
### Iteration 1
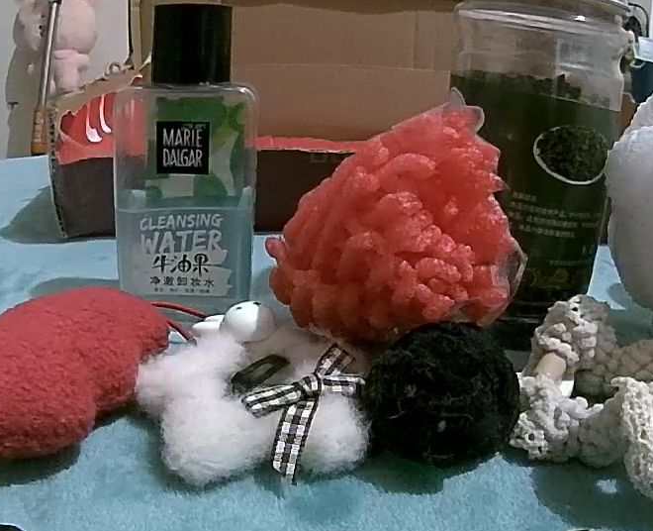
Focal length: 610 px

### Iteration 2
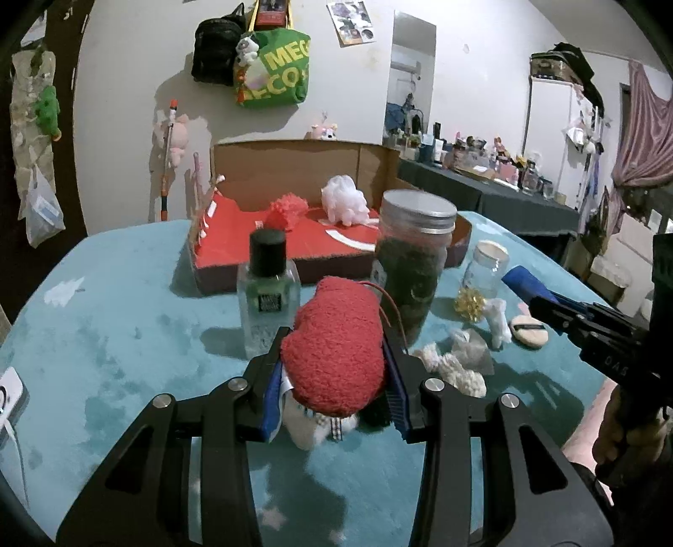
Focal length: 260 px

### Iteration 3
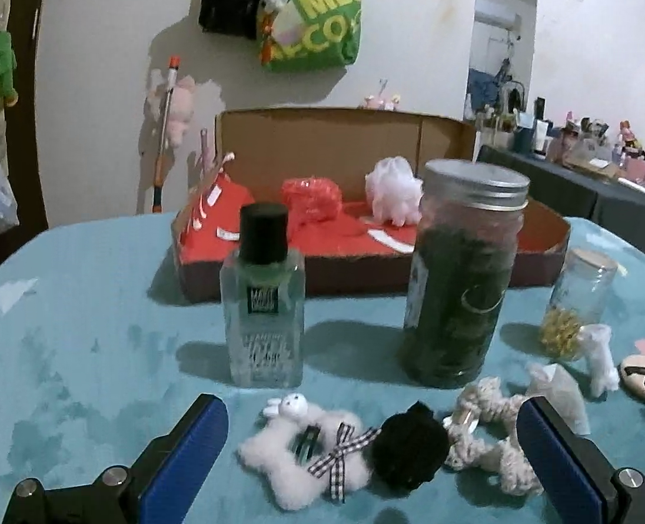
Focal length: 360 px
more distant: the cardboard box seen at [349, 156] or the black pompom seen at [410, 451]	the cardboard box
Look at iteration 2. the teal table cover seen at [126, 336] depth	18.6 centimeters
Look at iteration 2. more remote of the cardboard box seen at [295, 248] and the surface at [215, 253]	the cardboard box seen at [295, 248]
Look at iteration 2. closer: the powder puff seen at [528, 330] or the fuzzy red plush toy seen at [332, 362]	the fuzzy red plush toy
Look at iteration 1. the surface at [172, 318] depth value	19.1 centimeters
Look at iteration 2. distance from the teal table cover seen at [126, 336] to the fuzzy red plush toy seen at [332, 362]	22.7 centimeters
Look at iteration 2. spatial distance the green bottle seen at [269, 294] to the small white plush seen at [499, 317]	21.0 centimeters
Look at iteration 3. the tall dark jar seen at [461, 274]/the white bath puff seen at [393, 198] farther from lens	the white bath puff
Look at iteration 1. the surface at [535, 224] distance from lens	17.9 centimeters
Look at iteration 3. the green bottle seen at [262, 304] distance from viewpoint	18.1 centimeters
